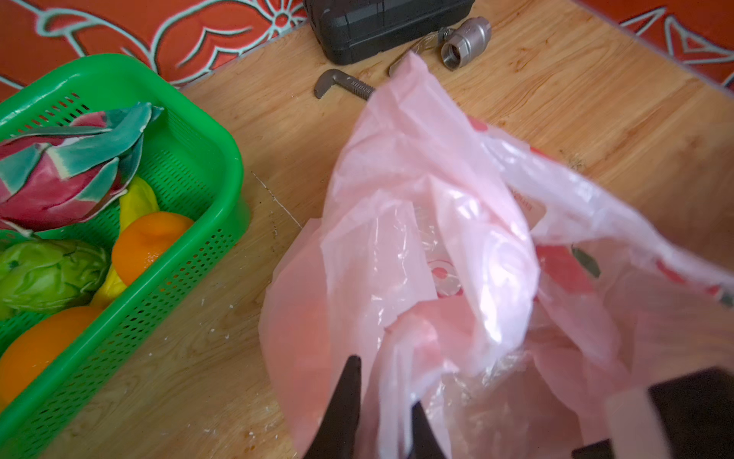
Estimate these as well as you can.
Input: As seen in the frame, on which horizontal side of the fingertips is the metal socket?
Output: Right.
Input: The metal socket stays where it is. Does the dragon fruit near (67, 168) need to be moved left or right to reach it?
Output: Right.
Input: Compared with the dragon fruit near (67, 168), is the metal socket down or up in the picture?
Output: Up.
